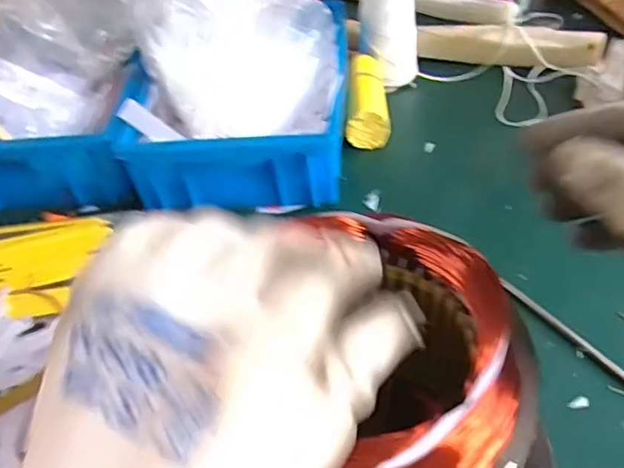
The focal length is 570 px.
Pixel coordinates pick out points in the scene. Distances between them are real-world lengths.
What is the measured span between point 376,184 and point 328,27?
17.3 centimetres

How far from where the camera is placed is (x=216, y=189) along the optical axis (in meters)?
0.542

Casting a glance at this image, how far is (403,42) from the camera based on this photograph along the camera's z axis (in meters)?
0.657

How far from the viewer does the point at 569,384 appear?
387mm

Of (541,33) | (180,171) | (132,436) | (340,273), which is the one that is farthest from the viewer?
(541,33)

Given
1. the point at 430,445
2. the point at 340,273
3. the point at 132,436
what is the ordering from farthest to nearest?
the point at 430,445 → the point at 340,273 → the point at 132,436

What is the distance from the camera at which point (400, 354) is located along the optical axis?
18.1 centimetres

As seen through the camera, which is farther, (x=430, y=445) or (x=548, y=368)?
(x=548, y=368)

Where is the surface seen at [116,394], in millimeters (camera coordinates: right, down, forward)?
(-51, 42, 152)

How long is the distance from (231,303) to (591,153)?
15.1 cm

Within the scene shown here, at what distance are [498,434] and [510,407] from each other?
0.038ft

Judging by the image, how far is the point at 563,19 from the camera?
0.749 m

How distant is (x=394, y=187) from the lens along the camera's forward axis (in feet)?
1.825

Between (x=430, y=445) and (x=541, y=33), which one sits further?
(x=541, y=33)

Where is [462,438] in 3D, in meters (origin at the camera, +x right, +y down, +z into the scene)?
(0.055, 0.075, 0.204)

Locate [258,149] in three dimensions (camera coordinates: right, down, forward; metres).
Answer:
(-0.047, -0.076, 0.512)

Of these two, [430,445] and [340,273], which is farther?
[430,445]

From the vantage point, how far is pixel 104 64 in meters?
0.625

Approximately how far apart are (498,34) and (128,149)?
445mm

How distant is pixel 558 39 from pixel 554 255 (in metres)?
0.319

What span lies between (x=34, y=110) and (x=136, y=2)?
0.147m

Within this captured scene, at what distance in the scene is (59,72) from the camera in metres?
0.632

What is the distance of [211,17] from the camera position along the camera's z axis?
51.6 cm
